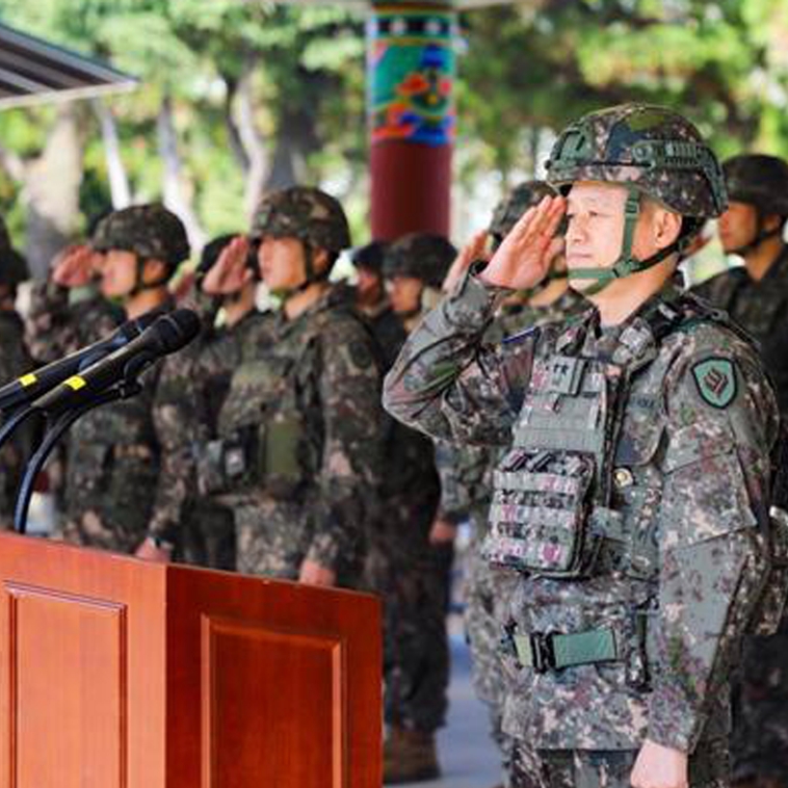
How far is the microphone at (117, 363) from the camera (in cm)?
404.7
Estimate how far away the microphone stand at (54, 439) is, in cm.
398.4
